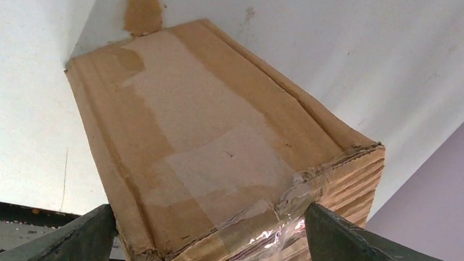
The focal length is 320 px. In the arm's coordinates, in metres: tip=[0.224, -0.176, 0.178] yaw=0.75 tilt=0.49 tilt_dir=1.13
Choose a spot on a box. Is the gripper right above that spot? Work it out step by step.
Box: at (222, 149)
Spot straight below the gripper: (209, 210)
Error right in the image ≈ 0.016 m
Error up in the image ≈ 0.018 m
Image right, in the arm's axes = (cos(yaw), sin(yaw)) = (cos(0.75), sin(0.75)) = (0.732, 0.682)
Image up, in the arm's axes = (-sin(yaw), cos(yaw)) = (-0.682, 0.732)
Move = error right × image right + error up × image up = 0.016 × (0.732, 0.682) + 0.018 × (-0.682, 0.732) = (-0.001, 0.024) m
Target = tip + move = (0.224, -0.176) + (-0.001, 0.024) = (0.223, -0.152) m
Length of the move = √((-0.001)² + 0.024²) = 0.024 m
Lined up (within 0.02 m)? 0.024 ≥ 0.02, so no
